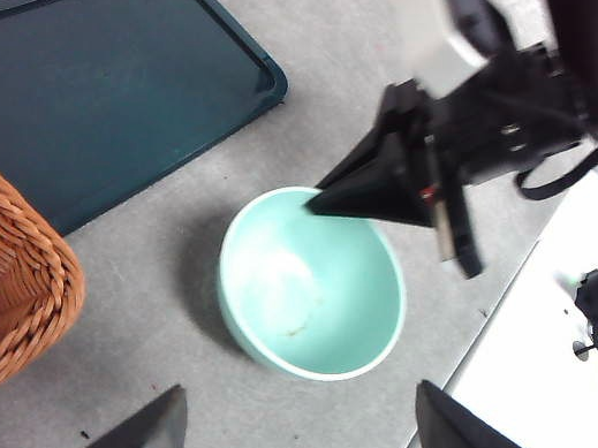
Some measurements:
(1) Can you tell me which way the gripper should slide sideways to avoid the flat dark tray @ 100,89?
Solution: right
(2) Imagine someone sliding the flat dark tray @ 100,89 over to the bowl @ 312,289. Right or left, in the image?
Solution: right
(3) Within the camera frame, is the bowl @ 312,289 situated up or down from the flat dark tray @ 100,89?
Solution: down
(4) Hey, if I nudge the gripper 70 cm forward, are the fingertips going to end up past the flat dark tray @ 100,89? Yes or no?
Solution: yes
